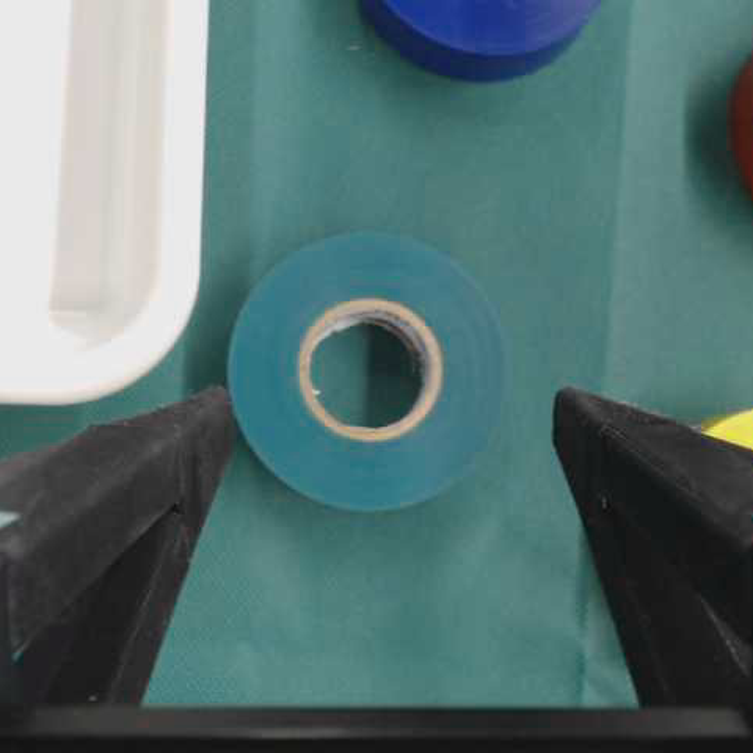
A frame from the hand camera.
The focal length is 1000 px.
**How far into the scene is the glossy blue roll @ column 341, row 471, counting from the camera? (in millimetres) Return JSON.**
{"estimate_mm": 253}

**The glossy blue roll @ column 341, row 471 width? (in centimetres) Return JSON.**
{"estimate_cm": 7.1}

